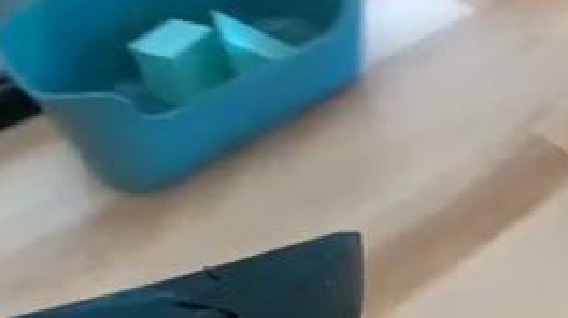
What depth would a depth sensor at the camera report for pixel column 538, row 243 in centimetres? Digits only. 24.9
camera to pixel column 82, row 61 distance pls
I need it in centimetres. Digits only. 36.9
Can you tell me whether pixel column 270, row 71 or pixel column 566, row 291 is closer to the camera? pixel column 566, row 291
